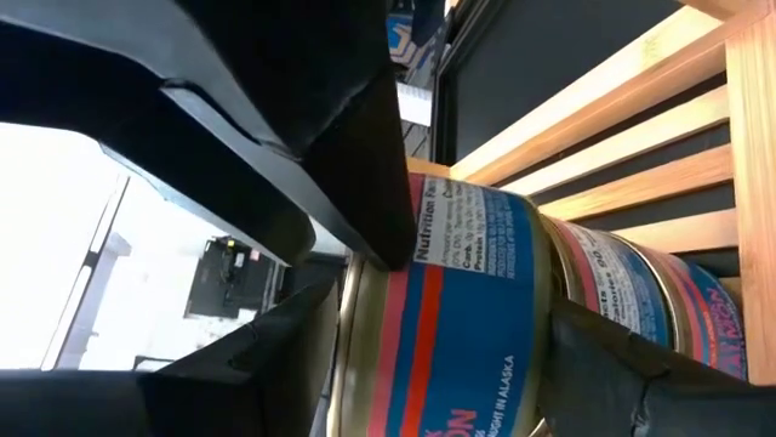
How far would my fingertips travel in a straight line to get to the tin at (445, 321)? 2.8cm
